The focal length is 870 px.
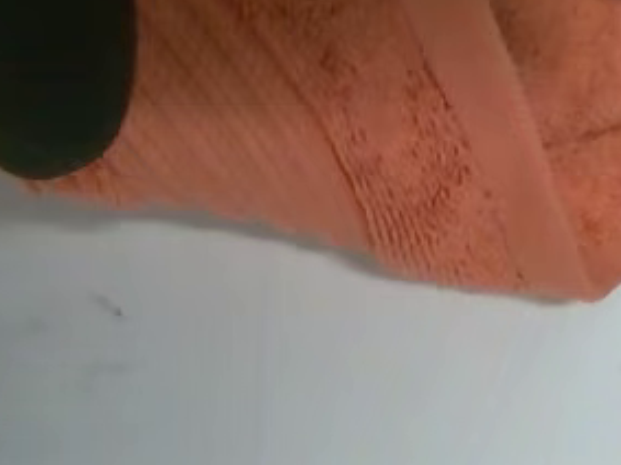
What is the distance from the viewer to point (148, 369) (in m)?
0.174

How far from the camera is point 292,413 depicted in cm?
19.4

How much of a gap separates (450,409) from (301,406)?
46mm

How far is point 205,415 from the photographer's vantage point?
182mm

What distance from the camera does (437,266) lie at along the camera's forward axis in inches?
8.09

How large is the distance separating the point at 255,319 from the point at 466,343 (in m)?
0.065

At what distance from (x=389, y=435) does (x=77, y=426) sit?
0.249 ft

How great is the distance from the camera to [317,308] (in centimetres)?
19.7

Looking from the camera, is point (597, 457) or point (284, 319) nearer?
point (284, 319)

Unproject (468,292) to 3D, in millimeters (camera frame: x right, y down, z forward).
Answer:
(41, 16, 225)

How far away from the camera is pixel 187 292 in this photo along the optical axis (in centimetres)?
17.8

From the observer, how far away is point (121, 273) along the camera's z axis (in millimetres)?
170

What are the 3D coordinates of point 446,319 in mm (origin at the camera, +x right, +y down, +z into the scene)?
(35, 22, 221)

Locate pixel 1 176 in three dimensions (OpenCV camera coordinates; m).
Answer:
(-0.053, -0.010, 0.156)

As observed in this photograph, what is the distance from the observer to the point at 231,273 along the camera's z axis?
0.184 meters

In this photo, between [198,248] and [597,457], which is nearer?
[198,248]

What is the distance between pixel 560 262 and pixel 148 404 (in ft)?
0.353

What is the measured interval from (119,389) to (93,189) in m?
0.038

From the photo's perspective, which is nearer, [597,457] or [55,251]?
[55,251]

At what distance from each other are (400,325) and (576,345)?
0.232 feet

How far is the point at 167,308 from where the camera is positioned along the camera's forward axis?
176 millimetres
